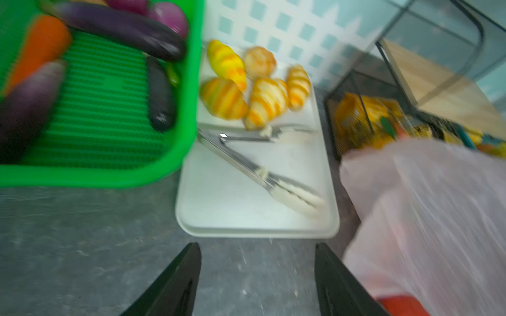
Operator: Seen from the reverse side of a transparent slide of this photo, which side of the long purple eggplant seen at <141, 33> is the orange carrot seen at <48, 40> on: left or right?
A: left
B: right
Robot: B: right
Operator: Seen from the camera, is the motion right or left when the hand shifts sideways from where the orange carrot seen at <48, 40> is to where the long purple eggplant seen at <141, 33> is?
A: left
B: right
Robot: B: right
